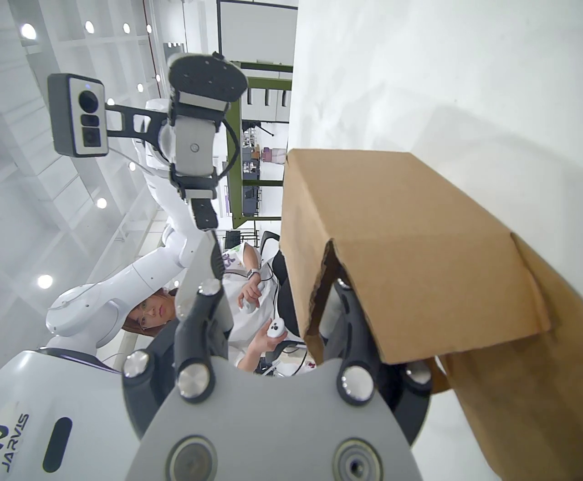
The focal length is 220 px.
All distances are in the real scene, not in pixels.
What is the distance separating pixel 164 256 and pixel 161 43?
7448 millimetres

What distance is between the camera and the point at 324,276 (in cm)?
9.2

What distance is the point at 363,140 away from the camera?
195 mm

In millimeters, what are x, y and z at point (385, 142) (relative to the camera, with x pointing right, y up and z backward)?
(79, 68, -163)

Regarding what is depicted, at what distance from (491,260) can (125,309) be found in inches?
25.25

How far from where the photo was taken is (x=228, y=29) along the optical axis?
1.15m

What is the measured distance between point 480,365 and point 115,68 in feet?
22.69

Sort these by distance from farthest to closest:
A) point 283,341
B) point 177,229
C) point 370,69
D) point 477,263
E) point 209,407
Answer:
point 283,341 → point 177,229 → point 370,69 → point 477,263 → point 209,407

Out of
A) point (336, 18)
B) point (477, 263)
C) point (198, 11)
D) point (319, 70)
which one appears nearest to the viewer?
point (477, 263)

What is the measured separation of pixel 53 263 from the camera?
373.7cm

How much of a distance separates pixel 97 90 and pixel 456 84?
262 mm

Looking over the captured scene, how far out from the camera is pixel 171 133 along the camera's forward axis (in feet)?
0.73

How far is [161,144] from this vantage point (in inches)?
9.59

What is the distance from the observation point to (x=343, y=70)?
0.713 feet

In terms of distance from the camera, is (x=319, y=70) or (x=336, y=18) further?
(x=319, y=70)

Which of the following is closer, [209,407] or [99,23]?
[209,407]

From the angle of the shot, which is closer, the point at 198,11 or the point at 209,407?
the point at 209,407

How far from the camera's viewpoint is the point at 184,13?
4726mm

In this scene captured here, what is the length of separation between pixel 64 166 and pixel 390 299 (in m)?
5.78

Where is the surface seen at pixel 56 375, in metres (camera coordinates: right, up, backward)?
(-0.371, -0.237, -0.319)

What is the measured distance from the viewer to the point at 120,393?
0.35 metres

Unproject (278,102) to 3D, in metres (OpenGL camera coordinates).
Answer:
(-0.029, 0.850, -1.421)

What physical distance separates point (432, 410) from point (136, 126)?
1.248 feet
